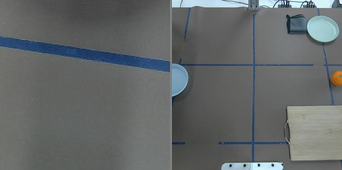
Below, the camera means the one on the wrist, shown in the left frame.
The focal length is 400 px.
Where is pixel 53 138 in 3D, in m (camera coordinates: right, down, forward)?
(-0.030, 0.050, 0.394)

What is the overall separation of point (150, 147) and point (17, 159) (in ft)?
0.416

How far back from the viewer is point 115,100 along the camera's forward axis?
1.265 ft

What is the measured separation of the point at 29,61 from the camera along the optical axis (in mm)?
397

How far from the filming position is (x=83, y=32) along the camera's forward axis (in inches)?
15.33

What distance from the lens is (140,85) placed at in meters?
0.382

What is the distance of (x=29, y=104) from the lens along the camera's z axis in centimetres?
39.7

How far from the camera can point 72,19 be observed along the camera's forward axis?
391mm

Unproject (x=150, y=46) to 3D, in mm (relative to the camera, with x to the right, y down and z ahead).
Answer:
(62, -36, 381)

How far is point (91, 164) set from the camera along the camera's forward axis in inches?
15.33

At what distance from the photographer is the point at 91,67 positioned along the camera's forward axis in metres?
0.389

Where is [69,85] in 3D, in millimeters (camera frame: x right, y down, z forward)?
(-15, 0, 392)

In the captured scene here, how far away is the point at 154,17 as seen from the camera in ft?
1.247
